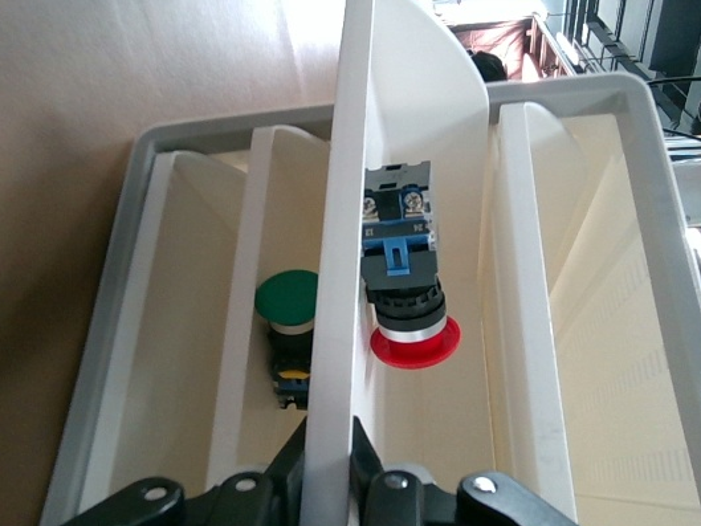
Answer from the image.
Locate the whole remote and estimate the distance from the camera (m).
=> I can't find the whole remote in this picture.
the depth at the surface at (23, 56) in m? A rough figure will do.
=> Approximately 0.23 m.
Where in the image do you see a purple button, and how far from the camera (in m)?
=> There isn't a purple button in this view.
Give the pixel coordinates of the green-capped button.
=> (286, 300)
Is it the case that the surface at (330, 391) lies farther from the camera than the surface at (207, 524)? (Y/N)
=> Y.
